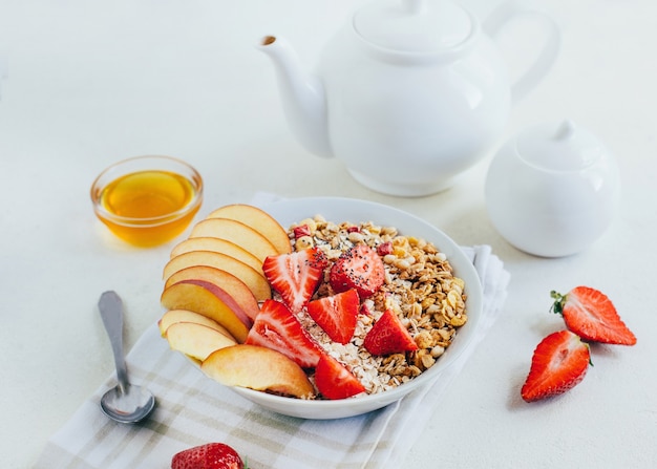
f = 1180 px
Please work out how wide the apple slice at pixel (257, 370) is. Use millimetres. ~23 mm
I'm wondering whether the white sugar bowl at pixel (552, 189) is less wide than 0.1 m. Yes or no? yes
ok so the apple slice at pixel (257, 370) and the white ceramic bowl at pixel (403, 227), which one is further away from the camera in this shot the white ceramic bowl
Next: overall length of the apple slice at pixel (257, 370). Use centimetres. ~6.0 cm
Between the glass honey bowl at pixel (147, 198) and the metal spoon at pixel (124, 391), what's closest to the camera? the metal spoon
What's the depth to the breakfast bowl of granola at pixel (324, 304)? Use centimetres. ~67.0 cm
